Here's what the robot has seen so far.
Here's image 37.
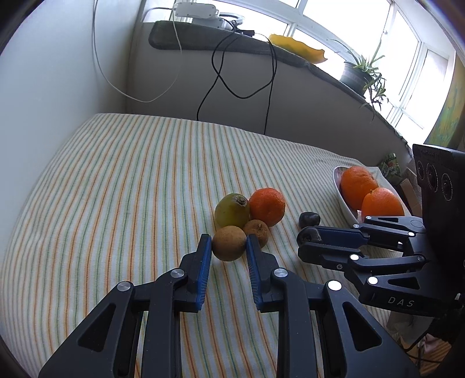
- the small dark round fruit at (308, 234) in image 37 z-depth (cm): 14.3
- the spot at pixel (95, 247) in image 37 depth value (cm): 10.7
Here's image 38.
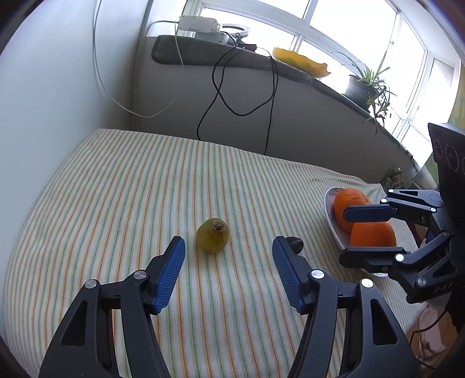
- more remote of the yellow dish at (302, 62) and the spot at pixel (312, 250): yellow dish at (302, 62)
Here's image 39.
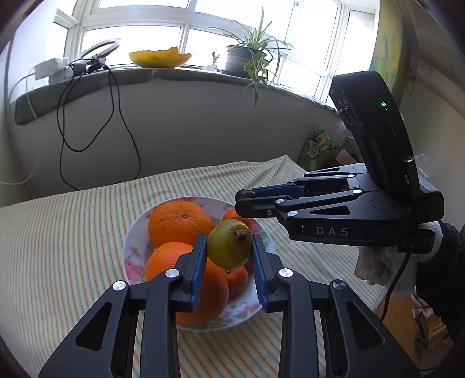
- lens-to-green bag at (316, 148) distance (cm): 76.1
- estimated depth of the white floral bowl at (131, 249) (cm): 16.7
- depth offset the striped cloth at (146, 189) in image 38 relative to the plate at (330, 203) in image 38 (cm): -4.6
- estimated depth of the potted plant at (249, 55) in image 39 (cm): 39.3
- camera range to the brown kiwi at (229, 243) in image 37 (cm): 11.6
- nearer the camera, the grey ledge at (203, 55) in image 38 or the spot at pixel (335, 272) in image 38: spot at pixel (335, 272) in image 38
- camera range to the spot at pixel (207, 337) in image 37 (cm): 9.1
